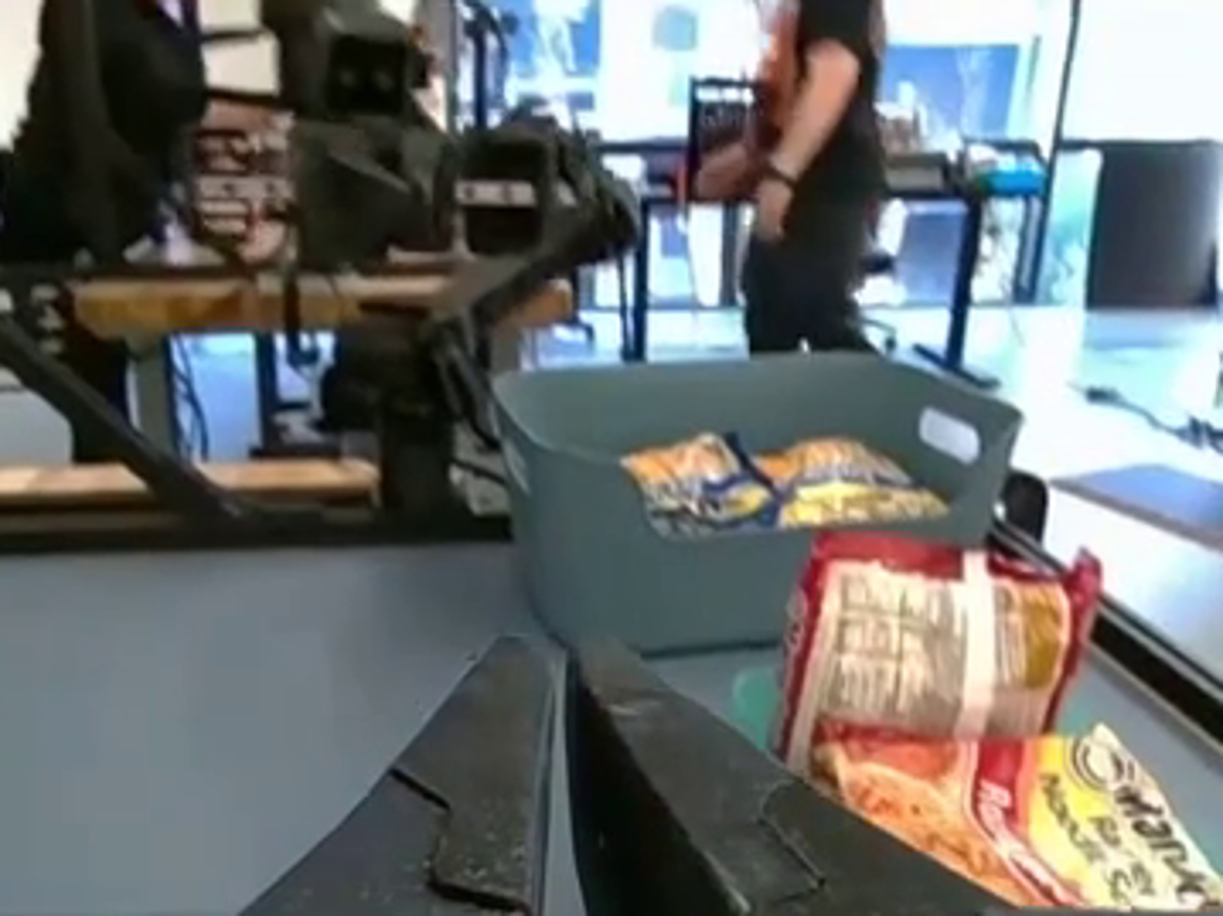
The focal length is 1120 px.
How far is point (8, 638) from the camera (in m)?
0.660
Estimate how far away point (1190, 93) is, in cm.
460.2
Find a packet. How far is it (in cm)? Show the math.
Location: (935, 628)
Opposite edges: (786, 647), (1071, 677)
Span in pixels = √((1071 - 786)² + (677 - 647)²) = 287 px
Actual span ≈ 10.1 cm
Distance = focal length × actual span / span in pixels = 1120 × 10.1 / 287 = 39.4 cm
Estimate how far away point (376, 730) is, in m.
0.558
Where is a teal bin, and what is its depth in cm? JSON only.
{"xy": [669, 594], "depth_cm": 58.5}
